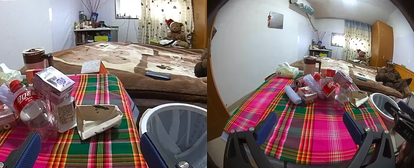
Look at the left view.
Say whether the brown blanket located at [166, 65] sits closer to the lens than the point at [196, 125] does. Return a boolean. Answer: False
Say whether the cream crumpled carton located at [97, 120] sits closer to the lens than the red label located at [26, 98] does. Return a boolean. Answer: False
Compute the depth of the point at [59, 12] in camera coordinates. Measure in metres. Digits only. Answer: 2.135
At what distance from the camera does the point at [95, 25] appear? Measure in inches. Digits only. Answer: 105.8
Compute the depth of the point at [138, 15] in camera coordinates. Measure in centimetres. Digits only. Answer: 256.3
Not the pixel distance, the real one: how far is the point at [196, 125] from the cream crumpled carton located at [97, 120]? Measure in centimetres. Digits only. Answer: 28.9
